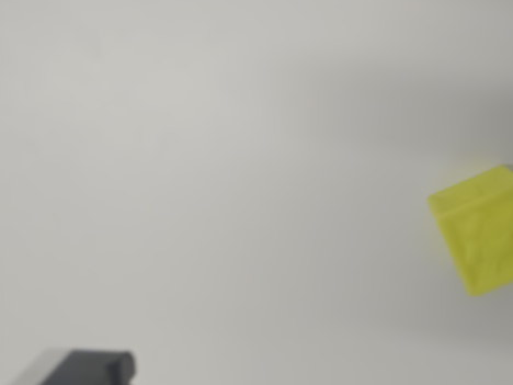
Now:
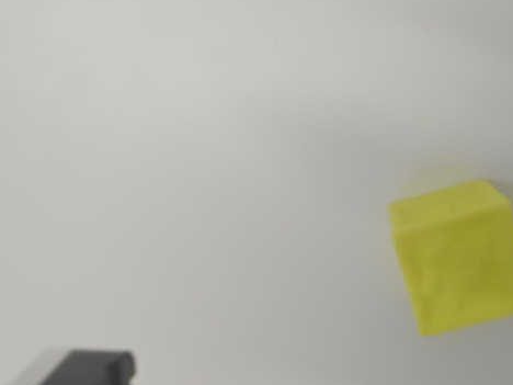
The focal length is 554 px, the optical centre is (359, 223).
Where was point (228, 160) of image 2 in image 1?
[295, 181]
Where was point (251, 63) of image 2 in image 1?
[304, 101]
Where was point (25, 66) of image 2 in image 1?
[129, 130]
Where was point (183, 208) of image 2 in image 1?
[264, 224]
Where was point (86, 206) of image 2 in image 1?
[187, 233]
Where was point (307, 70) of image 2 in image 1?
[349, 100]
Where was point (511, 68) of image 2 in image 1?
[512, 73]
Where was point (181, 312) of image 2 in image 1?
[272, 308]
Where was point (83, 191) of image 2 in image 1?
[184, 222]
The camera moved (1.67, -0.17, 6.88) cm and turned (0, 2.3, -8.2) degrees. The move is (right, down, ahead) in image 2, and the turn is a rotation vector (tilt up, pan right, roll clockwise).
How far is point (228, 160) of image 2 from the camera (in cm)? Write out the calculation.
Same point in image 1: (295, 181)
Lens distortion: small
Corrected for the turn = (295, 181) rotated by (0, -2.3, 8.2) degrees = (279, 170)
Shift in x = 279 − 228 = 51 px
Pixels from centre = 279 − 359 = -80 px
Depth = (focal length × move right − pixels from centre × move ahead) ÷ shift = (554 × 1.67 − (-80) × 6.88) ÷ 51 = (925.18 − (-550.4)) ÷ 51 = 1475.58 ÷ 51 = 28.9 cm
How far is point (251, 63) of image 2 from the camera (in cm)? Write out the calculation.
Same point in image 1: (304, 101)
Lens distortion: small
Corrected for the turn = (304, 101) rotated by (0, -2.3, 8.2) degrees = (300, 92)
Shift in x = 300 − 251 = 49 px
Pixels from centre = 300 − 359 = -59 px
Depth = (focal length × move right − pixels from centre × move ahead) ÷ shift = (554 × 1.67 − (-59) × 6.88) ÷ 49 = (925.18 − (-405.92)) ÷ 49 = 1331.1 ÷ 49 = 27.2 cm
